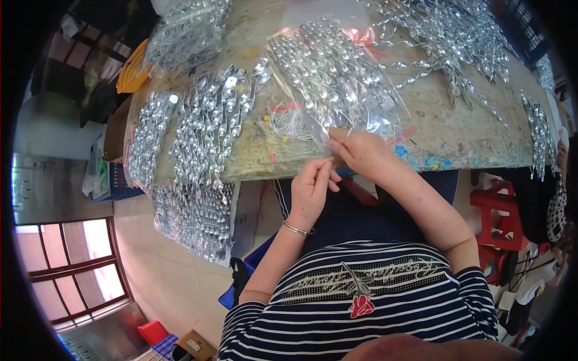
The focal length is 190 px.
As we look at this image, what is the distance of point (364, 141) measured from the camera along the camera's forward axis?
255 mm

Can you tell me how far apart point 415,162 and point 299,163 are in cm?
23.4

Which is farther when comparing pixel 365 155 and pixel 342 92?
pixel 342 92

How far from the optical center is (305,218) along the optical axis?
300 mm

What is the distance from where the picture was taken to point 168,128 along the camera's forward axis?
0.431m

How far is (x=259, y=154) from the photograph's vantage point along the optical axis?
377mm

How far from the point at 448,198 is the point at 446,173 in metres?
0.061

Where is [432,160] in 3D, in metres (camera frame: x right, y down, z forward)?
(0.276, -0.037, 0.308)

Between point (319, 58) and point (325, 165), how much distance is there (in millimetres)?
240

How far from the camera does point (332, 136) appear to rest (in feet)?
0.964

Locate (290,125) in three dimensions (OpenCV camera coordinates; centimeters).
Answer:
(-1.4, -10.5, 36.1)

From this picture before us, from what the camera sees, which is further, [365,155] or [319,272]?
[365,155]

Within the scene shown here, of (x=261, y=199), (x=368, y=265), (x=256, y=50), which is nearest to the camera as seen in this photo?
(x=368, y=265)

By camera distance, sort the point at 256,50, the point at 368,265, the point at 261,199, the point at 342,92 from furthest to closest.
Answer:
the point at 261,199 → the point at 256,50 → the point at 342,92 → the point at 368,265

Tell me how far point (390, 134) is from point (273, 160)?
241 millimetres

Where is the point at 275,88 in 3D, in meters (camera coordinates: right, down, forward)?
(-0.047, -0.197, 0.371)

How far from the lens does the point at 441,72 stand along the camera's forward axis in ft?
0.975

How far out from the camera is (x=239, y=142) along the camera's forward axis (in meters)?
0.384

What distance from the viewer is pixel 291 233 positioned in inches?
12.16

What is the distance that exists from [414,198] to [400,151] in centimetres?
12.6

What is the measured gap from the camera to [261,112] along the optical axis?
0.375m

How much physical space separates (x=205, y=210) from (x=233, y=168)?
0.457 m
